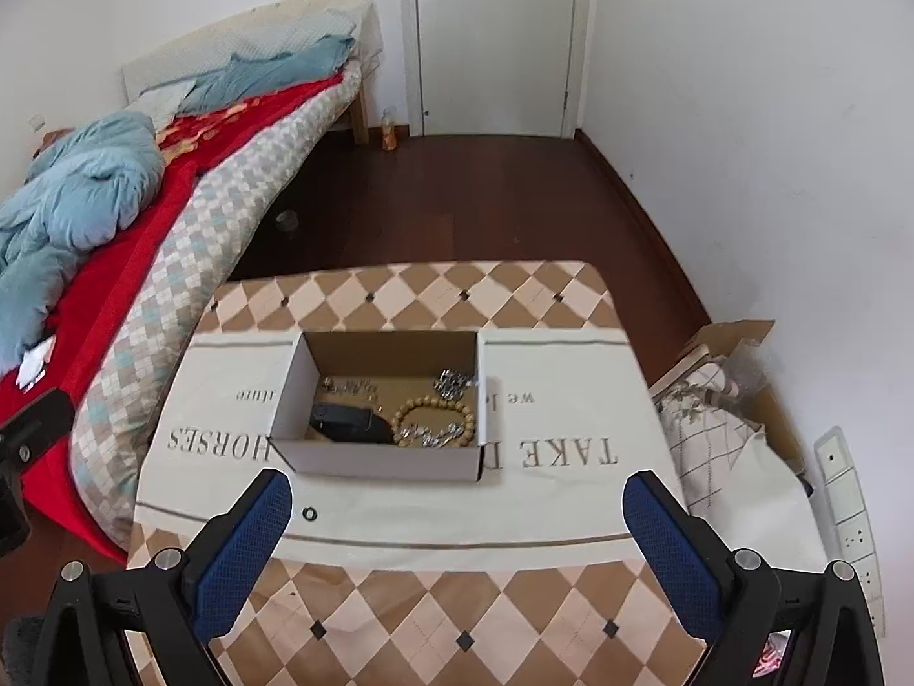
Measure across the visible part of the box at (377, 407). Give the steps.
True size ≈ 13.8 cm
Endpoints: (376, 478), (379, 332)
Apparent size = √((379 − 376)² + (478 − 332)²) = 146 px
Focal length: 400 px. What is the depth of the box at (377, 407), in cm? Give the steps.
Distance = focal length × true size ÷ apparent size = 400 × 13.8 ÷ 146 = 37.8 cm
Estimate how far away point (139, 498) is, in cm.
31.8
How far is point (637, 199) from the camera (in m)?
1.406
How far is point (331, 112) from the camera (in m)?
1.179
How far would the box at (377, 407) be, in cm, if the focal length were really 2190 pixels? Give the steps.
Distance = focal length × true size ÷ apparent size = 2190 × 13.8 ÷ 146 = 207.0 cm
